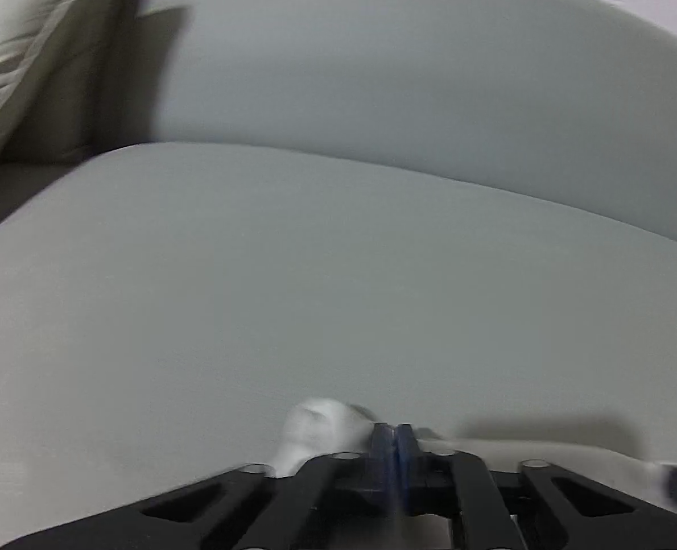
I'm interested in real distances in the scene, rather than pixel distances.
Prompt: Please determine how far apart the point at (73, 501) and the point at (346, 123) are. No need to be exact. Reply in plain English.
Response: Looks like 40 cm.

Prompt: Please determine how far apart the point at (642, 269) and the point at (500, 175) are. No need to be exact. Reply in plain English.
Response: Looks like 17 cm.

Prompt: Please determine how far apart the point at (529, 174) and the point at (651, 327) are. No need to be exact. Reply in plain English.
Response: Looks like 22 cm.

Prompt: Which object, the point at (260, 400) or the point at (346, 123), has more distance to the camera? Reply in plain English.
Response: Looks like the point at (346, 123).

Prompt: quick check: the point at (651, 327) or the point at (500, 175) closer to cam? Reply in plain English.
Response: The point at (651, 327) is closer to the camera.

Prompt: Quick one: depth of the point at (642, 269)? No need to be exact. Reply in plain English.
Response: Around 28 cm.

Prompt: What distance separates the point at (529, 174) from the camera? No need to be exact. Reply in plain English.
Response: 40 cm or so.

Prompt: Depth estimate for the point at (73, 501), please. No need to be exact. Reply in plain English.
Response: The camera is 12 cm from the point at (73, 501).

